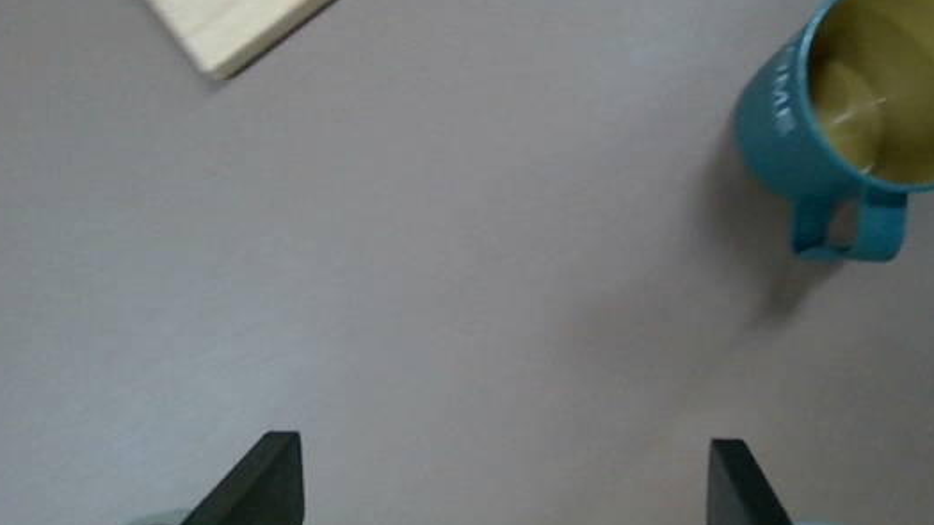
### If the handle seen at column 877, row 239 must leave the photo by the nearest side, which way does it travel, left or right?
right

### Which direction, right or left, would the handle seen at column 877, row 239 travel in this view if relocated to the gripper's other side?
left

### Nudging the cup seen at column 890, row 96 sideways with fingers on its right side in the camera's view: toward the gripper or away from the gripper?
toward the gripper

